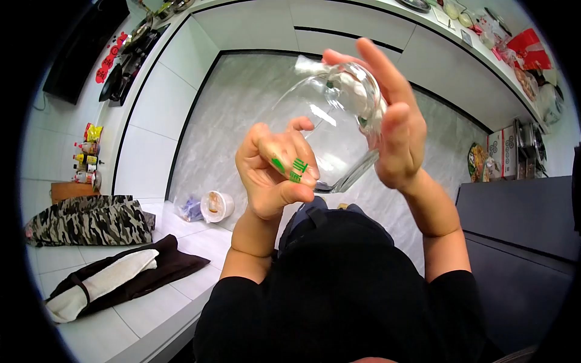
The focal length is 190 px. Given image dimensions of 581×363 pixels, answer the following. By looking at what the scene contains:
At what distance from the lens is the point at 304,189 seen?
14.3 cm

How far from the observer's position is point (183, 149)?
148.0 centimetres

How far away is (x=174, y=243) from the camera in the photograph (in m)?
0.702

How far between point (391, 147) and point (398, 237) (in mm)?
1424

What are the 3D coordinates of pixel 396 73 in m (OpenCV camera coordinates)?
(0.064, -0.080, 0.099)

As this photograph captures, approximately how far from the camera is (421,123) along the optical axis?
0.116 meters

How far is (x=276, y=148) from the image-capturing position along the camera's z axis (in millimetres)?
143

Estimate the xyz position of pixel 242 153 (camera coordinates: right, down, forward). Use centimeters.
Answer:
(-5.6, -3.2, 16.1)

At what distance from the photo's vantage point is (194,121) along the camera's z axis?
1.504 m

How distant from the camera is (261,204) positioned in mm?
167

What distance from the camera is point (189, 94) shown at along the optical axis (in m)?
1.294

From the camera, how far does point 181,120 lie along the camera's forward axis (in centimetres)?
134.5

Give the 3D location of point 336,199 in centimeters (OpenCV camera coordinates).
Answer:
(23.7, 8.2, 133.0)
